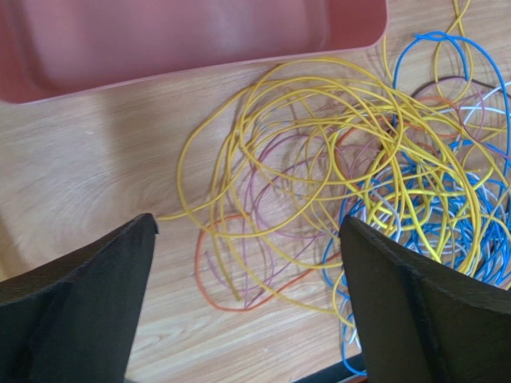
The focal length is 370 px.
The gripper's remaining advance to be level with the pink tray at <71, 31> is 105 mm.
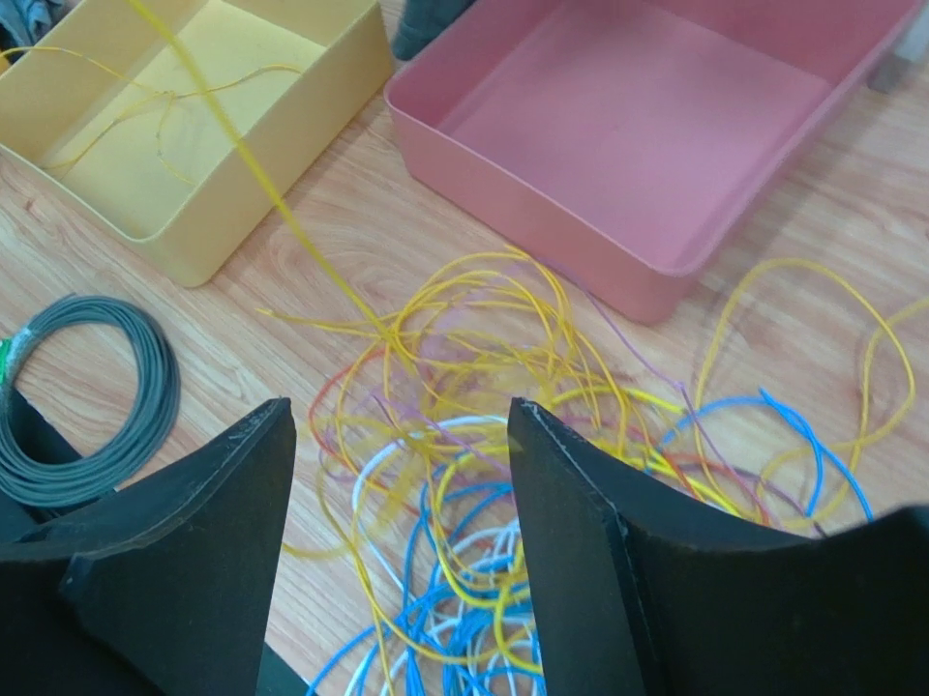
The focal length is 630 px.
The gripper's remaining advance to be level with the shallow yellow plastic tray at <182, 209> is 177 mm.
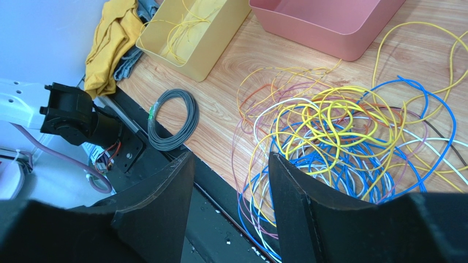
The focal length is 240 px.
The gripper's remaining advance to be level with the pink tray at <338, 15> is 274 mm.
